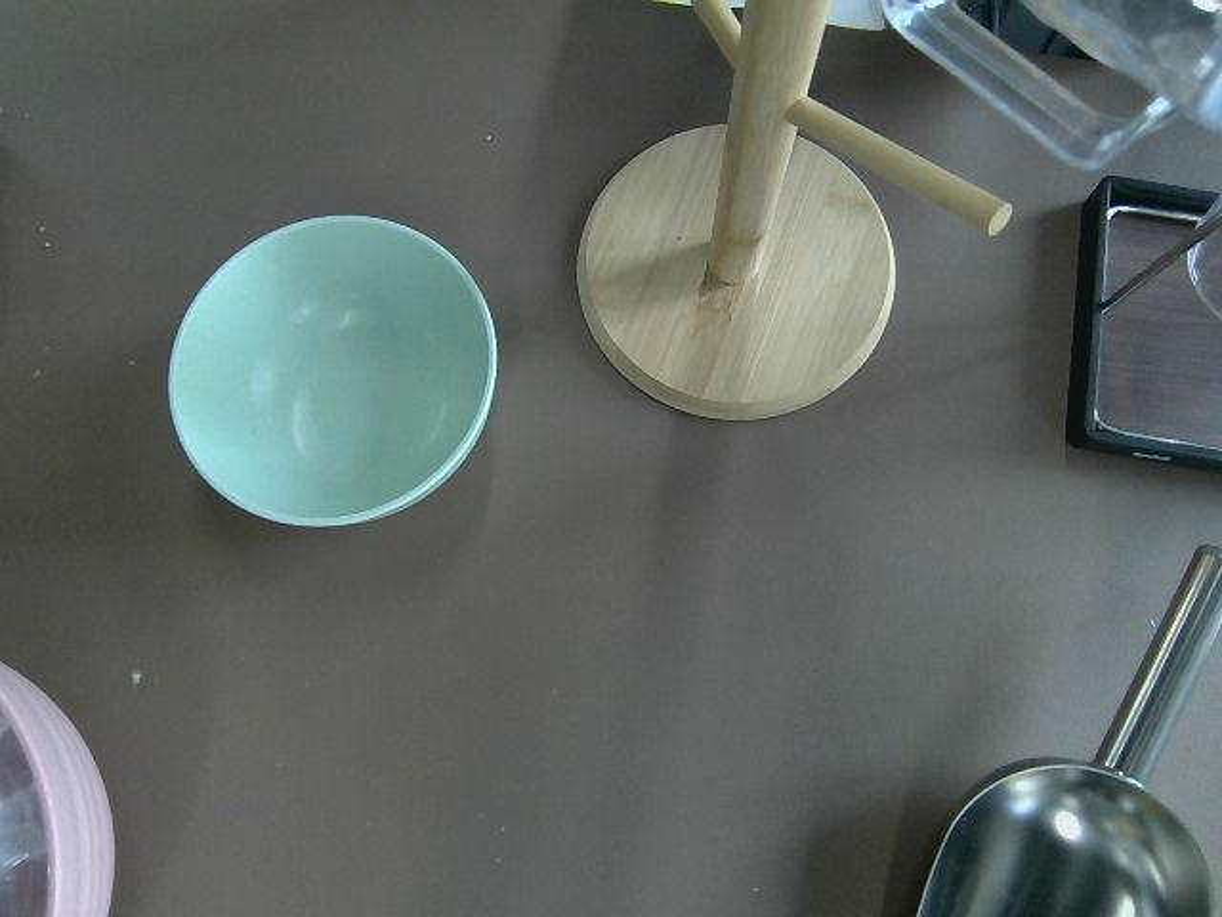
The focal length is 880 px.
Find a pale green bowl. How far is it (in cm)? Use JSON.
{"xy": [335, 367], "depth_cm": 40.7}
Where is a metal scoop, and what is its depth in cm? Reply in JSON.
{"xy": [1070, 862], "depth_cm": 33.7}
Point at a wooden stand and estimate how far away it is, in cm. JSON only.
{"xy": [736, 270], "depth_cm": 39.9}
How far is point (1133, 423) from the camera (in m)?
0.398
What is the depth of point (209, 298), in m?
0.370
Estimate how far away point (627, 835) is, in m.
0.364
